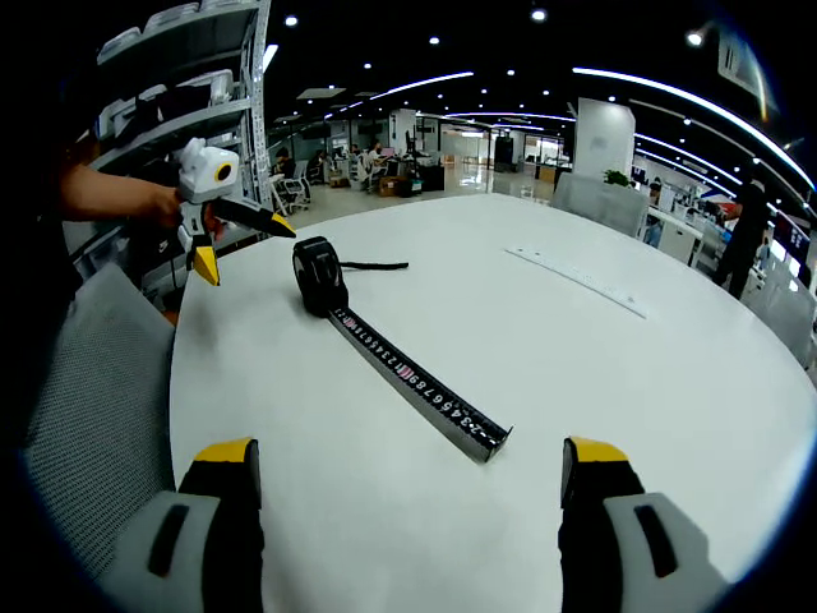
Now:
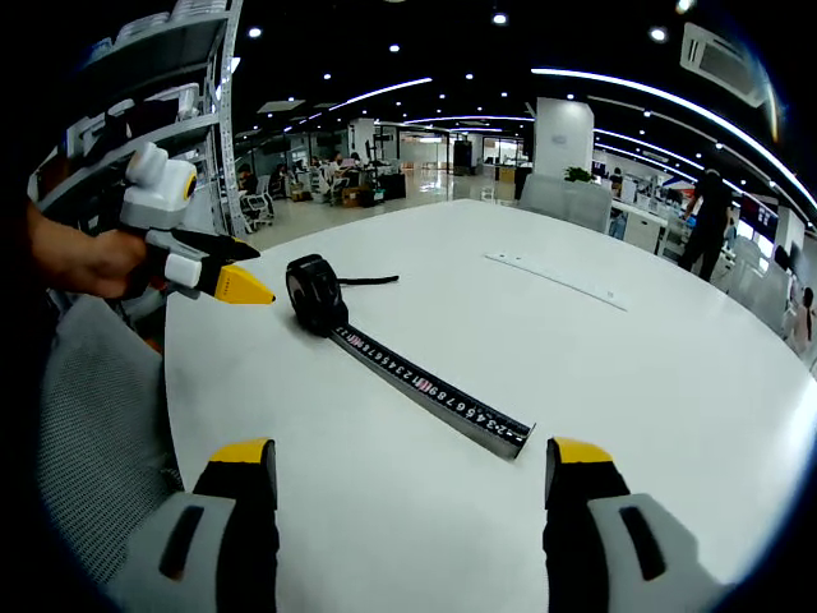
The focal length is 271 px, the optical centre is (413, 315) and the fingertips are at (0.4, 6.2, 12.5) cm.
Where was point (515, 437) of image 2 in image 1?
[488, 439]
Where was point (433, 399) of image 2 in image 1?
[412, 388]
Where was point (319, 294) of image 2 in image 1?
[319, 275]
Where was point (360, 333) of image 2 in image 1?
[355, 316]
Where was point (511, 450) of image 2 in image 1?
[481, 452]
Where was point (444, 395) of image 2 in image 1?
[424, 385]
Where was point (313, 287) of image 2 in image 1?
[313, 268]
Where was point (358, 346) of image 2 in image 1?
[351, 328]
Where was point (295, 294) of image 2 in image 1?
[299, 274]
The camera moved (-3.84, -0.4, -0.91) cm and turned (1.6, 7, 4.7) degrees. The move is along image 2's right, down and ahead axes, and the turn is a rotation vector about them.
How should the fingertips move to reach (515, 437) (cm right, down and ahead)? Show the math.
In image 1: (488, 439)
Lens distortion: too large to triangulate
Estimated depth: about 17.9 cm
Right of the camera: about 7.7 cm
Down from the camera: about 9.3 cm
Offset = (right, down, depth) - fingertips = (7.7, 9.3, 17.9) - (0.4, 6.2, 12.5) = (7.3, 3.1, 5.4) cm
Is that point where the fingertips would close? no
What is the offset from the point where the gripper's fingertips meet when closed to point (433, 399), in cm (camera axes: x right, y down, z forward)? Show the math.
In image 1: (412, 388)
Lens distortion: small
With the camera's turn undone = (412, 388) rotated by (-1.6, -7, -4.7) degrees = (385, 398)
Shift in x = 385 - 433 = -48 px
Pixels from centre = 385 - 413 = -28 px
Depth = (focal length * move right - pixels from centre * move ahead) / shift = (271 * (-3.84) - (-28) * (-0.91)) / (-48) = (-1040.64 - 25.48) / (-48) = -1066.12 / (-48) = 22.2 cm
Right of the camera: about 1.7 cm
Down from the camera: about 7.2 cm
Offset = (right, down, depth) - fingertips = (1.7, 7.2, 22.2) - (0.4, 6.2, 12.5) = (1.3, 1.0, 9.7) cm
Is that point where the fingertips would close? no
